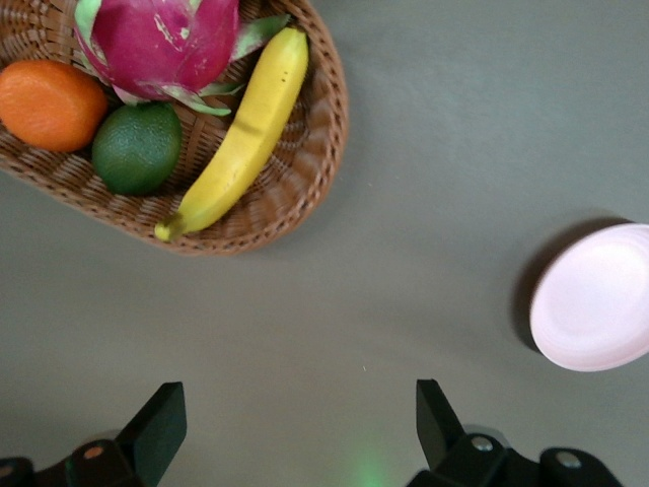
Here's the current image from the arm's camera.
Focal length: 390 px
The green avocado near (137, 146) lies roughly 24.6 centimetres from the fingertips.
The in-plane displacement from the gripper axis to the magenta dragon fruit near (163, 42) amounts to 9.1 centimetres left and 17.7 centimetres up.
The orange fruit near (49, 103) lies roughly 28.4 centimetres from the fingertips.
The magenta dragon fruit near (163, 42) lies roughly 22.5 centimetres from the fingertips.
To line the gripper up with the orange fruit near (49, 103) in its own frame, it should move 19.4 centimetres left and 14.9 centimetres up.
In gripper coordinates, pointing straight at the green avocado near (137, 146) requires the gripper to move up.
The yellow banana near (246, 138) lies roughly 22.9 centimetres from the fingertips.
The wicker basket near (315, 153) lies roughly 22.7 centimetres from the fingertips.
